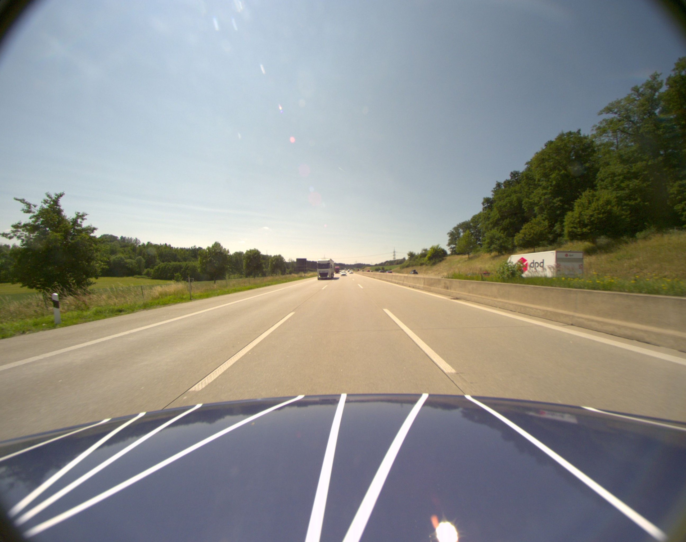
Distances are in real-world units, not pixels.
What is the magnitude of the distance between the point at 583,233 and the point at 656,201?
13704mm

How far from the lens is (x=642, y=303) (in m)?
4.72

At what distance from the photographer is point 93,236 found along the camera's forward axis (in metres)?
19.5

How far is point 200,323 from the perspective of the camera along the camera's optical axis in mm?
8279

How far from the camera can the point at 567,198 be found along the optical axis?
54151 millimetres

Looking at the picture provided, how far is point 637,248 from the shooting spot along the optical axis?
29465 mm

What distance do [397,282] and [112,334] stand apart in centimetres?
2297

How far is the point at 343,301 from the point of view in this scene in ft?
42.5

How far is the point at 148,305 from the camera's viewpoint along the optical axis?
12915 millimetres

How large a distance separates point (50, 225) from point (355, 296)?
23199 millimetres

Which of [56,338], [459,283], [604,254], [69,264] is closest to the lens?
[56,338]

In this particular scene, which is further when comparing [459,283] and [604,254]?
[604,254]

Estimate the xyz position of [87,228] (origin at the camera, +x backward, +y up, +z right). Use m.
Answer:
(-19.21, 3.63, -20.50)

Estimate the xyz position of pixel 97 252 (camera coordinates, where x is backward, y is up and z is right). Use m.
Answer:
(-19.38, 1.74, -19.85)

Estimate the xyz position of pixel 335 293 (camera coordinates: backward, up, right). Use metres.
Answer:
(-17.23, -1.44, -0.64)

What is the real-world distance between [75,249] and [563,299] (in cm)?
2866

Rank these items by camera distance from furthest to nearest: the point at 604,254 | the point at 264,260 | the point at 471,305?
the point at 264,260 → the point at 604,254 → the point at 471,305

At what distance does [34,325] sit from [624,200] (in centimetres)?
6667

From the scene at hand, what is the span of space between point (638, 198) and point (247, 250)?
233 feet

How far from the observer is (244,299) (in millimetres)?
15124

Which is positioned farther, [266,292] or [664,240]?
[664,240]

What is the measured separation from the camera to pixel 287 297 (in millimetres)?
16040

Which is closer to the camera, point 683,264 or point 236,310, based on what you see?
point 236,310
